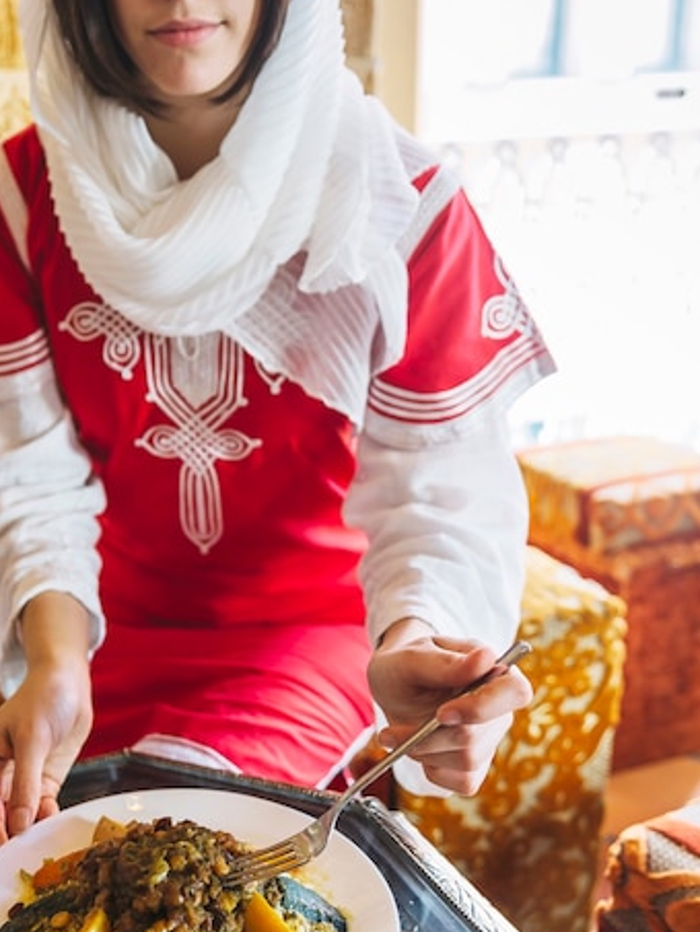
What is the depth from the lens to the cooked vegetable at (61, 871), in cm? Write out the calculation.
Opposite edges: (34, 890), (85, 850)
True size across the view ≈ 5.1 cm
Size in pixels = sqrt((85 - 34)^2 + (890 - 850)^2) = 65 px
Focal length ≈ 1190 px
Distance = focal length * true size / size in pixels = 1190 * 5.1 / 65 = 93.4 cm
